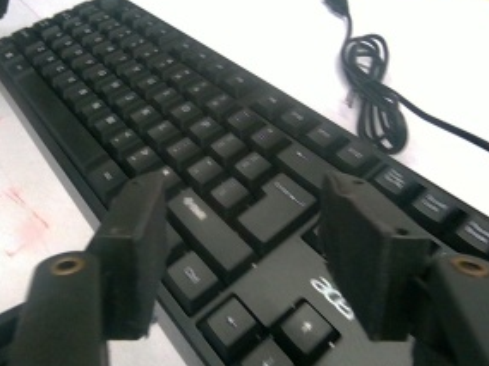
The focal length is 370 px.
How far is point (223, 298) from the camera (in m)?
0.146
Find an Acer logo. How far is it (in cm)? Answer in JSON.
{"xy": [323, 287], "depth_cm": 14.4}
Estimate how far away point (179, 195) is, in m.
0.176
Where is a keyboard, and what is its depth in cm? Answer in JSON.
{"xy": [139, 103], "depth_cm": 22.4}
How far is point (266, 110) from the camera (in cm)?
20.7
